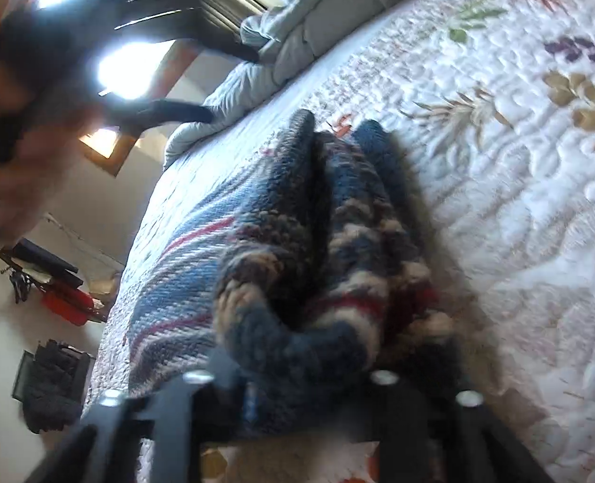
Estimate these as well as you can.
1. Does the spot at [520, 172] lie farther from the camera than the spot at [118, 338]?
No
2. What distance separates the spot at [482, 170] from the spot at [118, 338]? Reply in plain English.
Close to 807 mm.
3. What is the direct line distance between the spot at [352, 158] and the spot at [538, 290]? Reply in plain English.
It's about 121 mm.
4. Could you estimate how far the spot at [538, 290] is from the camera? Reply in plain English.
I'd say 90 mm.
